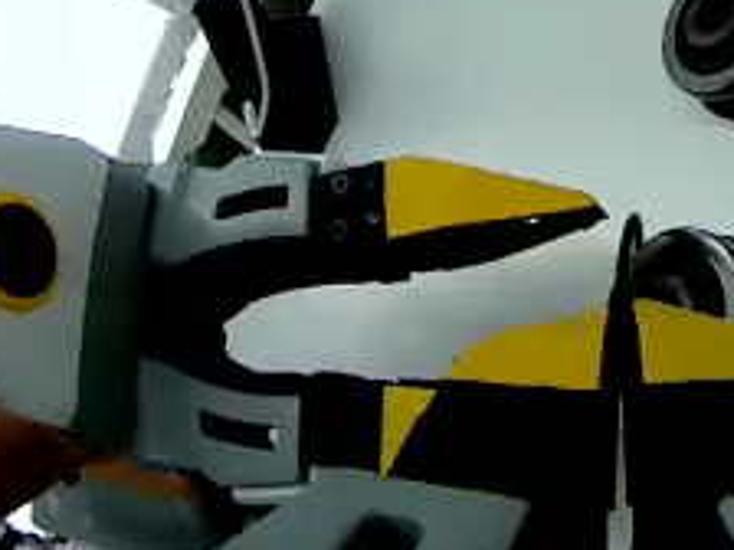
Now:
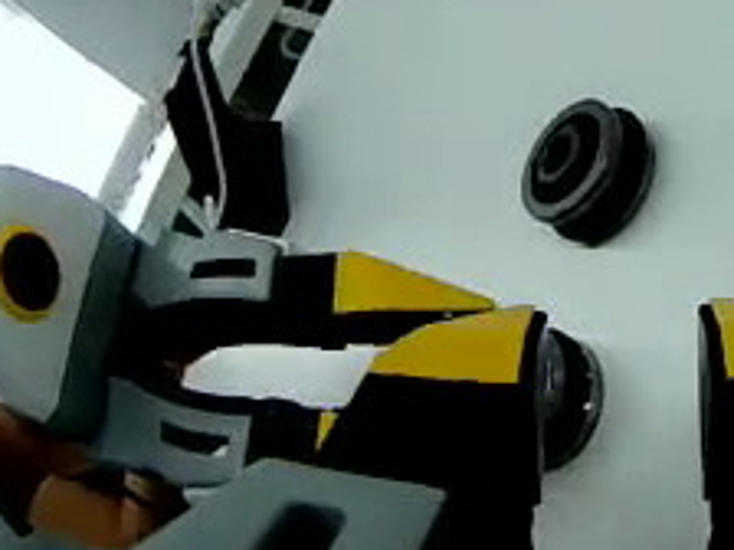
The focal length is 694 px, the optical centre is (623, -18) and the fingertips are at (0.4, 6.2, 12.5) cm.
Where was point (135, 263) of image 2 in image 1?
[151, 215]
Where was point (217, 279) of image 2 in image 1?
[246, 216]
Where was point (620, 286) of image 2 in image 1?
out of view
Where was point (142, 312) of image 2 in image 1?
[163, 273]
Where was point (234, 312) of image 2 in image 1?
[270, 253]
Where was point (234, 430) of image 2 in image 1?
[283, 415]
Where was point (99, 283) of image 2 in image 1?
[109, 248]
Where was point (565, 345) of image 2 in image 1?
out of view
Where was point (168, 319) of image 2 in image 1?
[195, 275]
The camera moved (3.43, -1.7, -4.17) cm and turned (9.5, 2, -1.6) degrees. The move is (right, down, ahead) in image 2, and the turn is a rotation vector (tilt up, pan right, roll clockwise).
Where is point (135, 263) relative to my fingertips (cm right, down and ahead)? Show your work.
Match in image 1: (151, 215)
Lens distortion: too large to triangulate
Depth: about 16.8 cm
Right of the camera: about -15.6 cm
Down from the camera: about 9.0 cm
From the fingertips = (right, down, depth) - fingertips = (-15.6, 9.0, 16.8) - (0.4, 6.2, 12.5) = (-16.0, 2.8, 4.3) cm
Is that point where the fingertips would close? no
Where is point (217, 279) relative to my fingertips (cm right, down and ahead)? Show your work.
Match in image 1: (246, 216)
Lens distortion: too large to triangulate
Depth: about 16.6 cm
Right of the camera: about -12.0 cm
Down from the camera: about 8.8 cm
From the fingertips = (right, down, depth) - fingertips = (-12.0, 8.8, 16.6) - (0.4, 6.2, 12.5) = (-12.4, 2.6, 4.1) cm
Is that point where the fingertips would close? no
